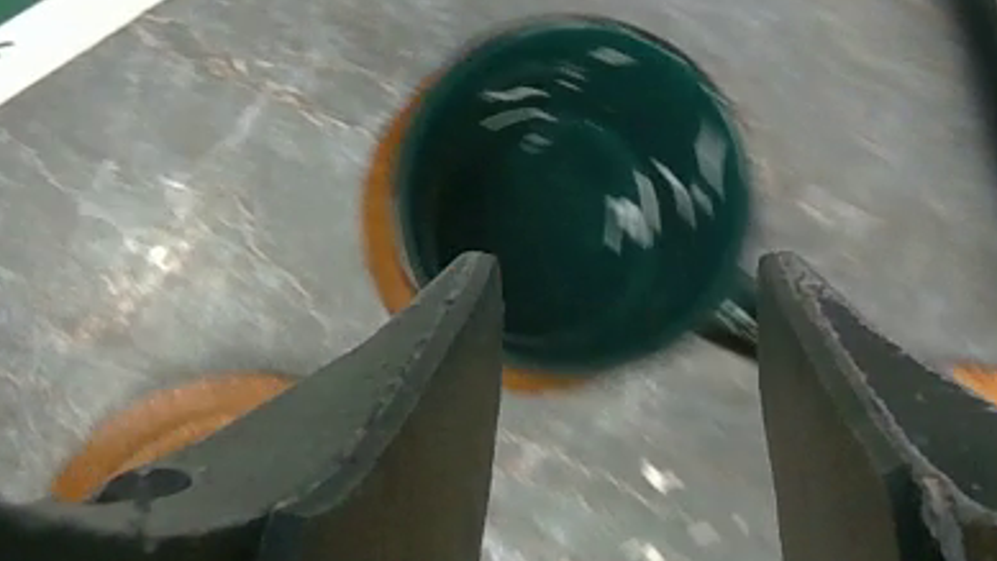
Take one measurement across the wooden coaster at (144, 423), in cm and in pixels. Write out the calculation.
Physical span ≈ 6.4 cm
Edge pixels: (51, 482), (262, 372)
Span in pixels = √((262 - 51)² + (482 - 372)²) = 238 px
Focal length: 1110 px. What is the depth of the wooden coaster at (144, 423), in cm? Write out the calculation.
Depth = focal length · physical span / span in pixels = 1110 · 6.4 / 238 = 29.8 cm
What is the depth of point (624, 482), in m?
0.346
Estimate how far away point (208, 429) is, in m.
0.314
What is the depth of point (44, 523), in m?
0.040
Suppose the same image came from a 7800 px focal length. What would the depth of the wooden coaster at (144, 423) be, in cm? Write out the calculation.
Depth = focal length · physical span / span in pixels = 7800 · 6.4 / 238 = 209.7 cm
